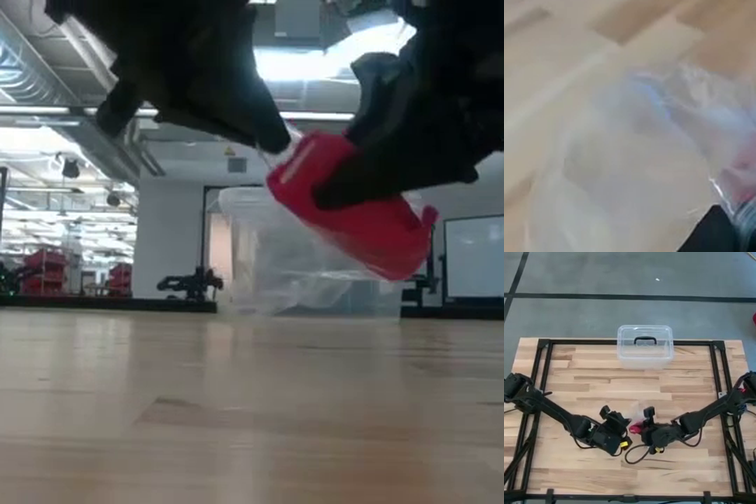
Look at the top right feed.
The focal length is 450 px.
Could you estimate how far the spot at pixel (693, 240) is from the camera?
8.0 cm.
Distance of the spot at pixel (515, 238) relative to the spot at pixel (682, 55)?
18.0 cm.
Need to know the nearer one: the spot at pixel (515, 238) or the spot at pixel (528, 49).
The spot at pixel (515, 238).
